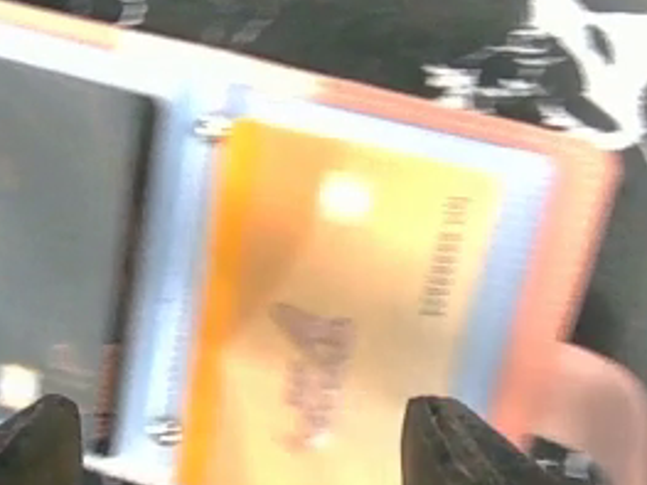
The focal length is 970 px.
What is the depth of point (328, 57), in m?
0.19
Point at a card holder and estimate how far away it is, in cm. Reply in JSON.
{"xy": [281, 252], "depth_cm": 20.5}
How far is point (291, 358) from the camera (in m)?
0.21
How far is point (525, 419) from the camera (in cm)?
20.4
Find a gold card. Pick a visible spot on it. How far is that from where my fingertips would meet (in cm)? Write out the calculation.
Where the fingertips would meet: at (239, 414), depth ≈ 14.9 cm
Gold card: at (348, 247), depth ≈ 20.1 cm
Forward = object depth - fingertip depth = 20.1 - 14.9 = 5.2 cm
Right of the fingertips ≈ 2.0 cm
Down from the fingertips ≈ -2.9 cm
Total distance = sqrt(forward^2 + right^2 + down^2) = sqrt(5.2^2 + 2.0^2 + (-2.9)^2) = 6.3 cm
